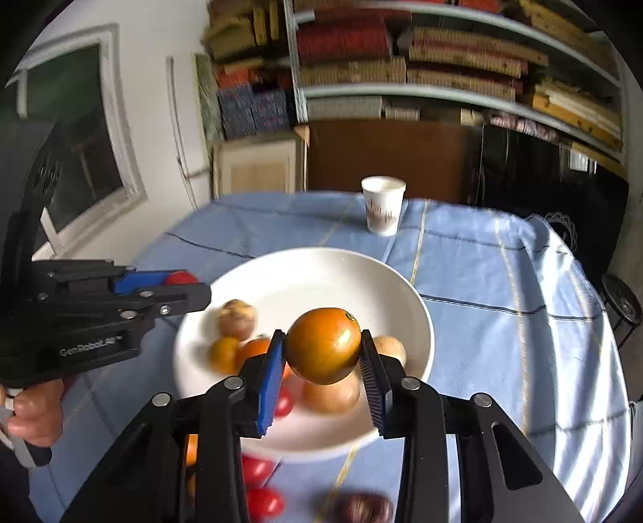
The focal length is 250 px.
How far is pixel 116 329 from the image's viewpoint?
0.071 m

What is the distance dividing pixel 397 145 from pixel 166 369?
1.196m

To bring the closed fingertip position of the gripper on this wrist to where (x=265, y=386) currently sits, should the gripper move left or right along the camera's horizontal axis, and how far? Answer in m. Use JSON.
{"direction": "left", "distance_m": 0.021}

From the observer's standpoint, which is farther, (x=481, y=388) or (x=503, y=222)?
(x=503, y=222)

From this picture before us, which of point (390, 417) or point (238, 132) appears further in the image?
point (238, 132)

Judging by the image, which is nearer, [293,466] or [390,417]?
[390,417]

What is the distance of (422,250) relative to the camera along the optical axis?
36.7 cm

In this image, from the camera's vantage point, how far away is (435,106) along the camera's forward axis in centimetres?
92.1

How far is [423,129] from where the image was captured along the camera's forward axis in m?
0.931

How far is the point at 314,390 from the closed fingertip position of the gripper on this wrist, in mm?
72

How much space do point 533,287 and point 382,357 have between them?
323 mm

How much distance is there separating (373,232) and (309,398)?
310mm

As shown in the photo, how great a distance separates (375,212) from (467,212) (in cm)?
22.3

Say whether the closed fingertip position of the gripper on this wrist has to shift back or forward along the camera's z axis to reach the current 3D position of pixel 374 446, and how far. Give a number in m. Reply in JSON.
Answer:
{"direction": "forward", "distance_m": 0.035}

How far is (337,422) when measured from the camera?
17.4 cm

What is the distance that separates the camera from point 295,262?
1.069 ft

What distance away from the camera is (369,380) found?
9.1cm

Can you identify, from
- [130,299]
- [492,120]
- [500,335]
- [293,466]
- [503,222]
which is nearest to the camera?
[130,299]

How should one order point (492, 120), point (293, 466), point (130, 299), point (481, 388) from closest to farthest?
point (130, 299), point (293, 466), point (481, 388), point (492, 120)

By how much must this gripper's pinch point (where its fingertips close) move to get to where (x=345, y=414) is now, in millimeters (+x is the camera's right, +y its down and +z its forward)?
(17, 78, 50)

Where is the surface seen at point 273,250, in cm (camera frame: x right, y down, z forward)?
(-8.2, -4.0, 40.4)

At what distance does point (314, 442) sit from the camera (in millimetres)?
154

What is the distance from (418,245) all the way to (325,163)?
99.1 cm

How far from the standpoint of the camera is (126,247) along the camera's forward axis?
1.013 metres

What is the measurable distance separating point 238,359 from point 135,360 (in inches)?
6.98

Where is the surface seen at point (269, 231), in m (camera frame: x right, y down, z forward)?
(-0.101, -0.081, 0.456)

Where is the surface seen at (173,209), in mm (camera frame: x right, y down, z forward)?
(-902, -389, 1260)
